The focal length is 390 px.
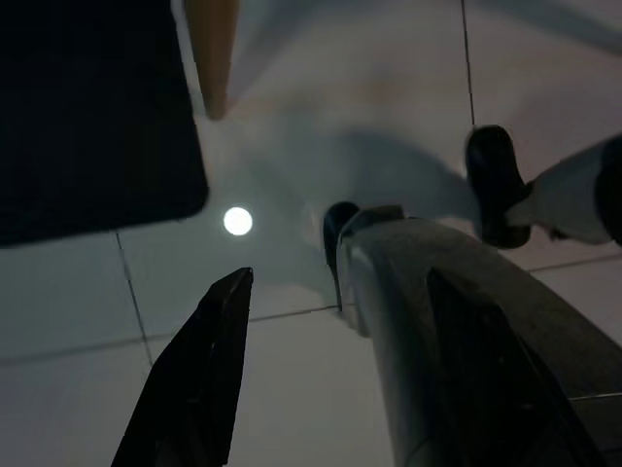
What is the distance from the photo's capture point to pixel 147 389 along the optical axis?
7.1 centimetres

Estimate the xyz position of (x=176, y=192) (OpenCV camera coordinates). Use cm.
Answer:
(-18.9, -6.2, 55.6)

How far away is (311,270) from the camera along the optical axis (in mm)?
599

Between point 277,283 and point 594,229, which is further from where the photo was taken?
point 277,283

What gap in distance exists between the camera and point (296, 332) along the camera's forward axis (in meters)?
0.610

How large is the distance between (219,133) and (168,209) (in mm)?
133

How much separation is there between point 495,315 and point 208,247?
530 millimetres

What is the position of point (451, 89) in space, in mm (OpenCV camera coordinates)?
(215, -218, 567)

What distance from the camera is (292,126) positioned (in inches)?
21.87

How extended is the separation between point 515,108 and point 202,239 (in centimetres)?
51.6

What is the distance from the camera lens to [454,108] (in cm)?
57.2

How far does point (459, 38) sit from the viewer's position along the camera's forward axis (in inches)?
21.79

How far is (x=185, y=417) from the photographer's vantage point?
66 mm

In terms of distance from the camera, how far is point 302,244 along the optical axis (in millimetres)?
590

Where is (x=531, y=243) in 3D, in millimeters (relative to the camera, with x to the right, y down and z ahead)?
(358, 14, 607)

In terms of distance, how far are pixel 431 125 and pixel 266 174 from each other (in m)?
0.259

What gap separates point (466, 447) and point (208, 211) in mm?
522

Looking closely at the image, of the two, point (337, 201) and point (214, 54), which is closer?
point (214, 54)

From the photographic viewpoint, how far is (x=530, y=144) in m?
0.591

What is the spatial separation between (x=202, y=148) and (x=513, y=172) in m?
0.450
